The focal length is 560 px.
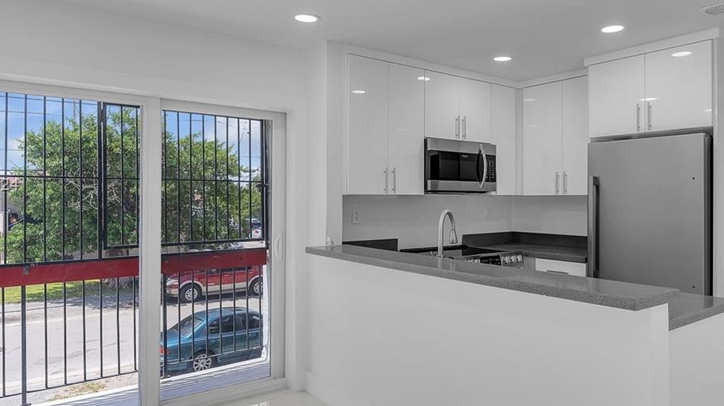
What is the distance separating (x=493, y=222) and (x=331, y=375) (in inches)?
95.9

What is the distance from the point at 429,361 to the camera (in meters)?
2.82

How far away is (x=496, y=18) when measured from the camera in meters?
3.14

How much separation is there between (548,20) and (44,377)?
11.5ft

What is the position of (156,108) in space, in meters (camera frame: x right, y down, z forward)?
(-1.24, -0.58, 3.48)

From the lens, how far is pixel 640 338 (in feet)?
6.19

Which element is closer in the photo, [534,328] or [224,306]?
[534,328]

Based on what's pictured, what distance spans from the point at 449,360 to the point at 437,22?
192 centimetres

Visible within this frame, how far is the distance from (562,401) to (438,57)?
105 inches

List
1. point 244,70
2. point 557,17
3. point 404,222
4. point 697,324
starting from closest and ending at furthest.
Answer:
point 697,324 < point 557,17 < point 244,70 < point 404,222

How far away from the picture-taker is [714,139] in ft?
10.6

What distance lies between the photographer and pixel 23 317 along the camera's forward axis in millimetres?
3186

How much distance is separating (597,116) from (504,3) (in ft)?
4.65

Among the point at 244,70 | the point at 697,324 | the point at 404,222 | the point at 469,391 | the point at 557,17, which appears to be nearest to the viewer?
the point at 697,324

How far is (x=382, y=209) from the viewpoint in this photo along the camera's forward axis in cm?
452

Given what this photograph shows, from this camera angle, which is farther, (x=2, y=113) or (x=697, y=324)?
(x=2, y=113)

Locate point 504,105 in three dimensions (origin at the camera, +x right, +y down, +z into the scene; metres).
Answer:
(1.26, -0.86, 4.74)

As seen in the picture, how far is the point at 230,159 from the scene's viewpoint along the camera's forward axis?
3833 mm

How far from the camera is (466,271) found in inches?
101

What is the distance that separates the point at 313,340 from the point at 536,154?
2446 mm

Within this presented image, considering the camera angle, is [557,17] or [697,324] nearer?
[697,324]

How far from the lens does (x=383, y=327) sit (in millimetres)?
3153

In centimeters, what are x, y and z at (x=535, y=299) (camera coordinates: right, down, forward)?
(72, 40, 225)
